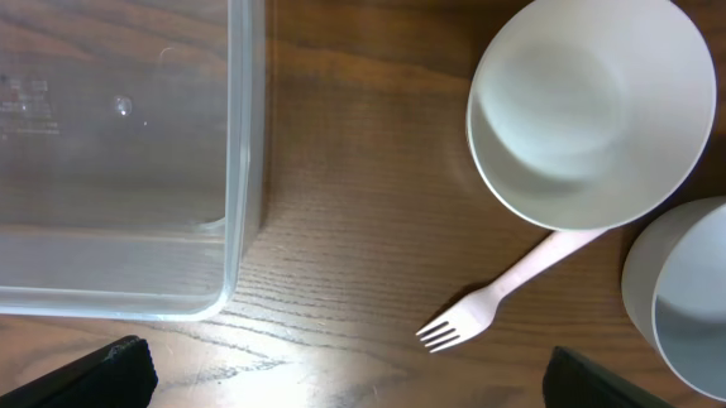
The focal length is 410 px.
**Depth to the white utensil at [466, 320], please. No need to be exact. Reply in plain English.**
It's about 260 millimeters away.

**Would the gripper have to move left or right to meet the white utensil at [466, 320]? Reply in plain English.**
Hmm, right.

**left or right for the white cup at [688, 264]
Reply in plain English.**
My answer: right.

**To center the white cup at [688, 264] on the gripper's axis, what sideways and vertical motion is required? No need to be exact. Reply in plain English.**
Aligning the claw with the white cup at [688, 264] in the gripper frame takes 219 millimeters to the right and 59 millimeters down.

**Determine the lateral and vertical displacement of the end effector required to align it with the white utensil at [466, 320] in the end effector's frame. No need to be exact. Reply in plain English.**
Shift 77 millimeters to the right and 91 millimeters down.

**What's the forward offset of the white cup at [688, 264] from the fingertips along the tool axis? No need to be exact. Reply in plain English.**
The white cup at [688, 264]: 155 millimeters.

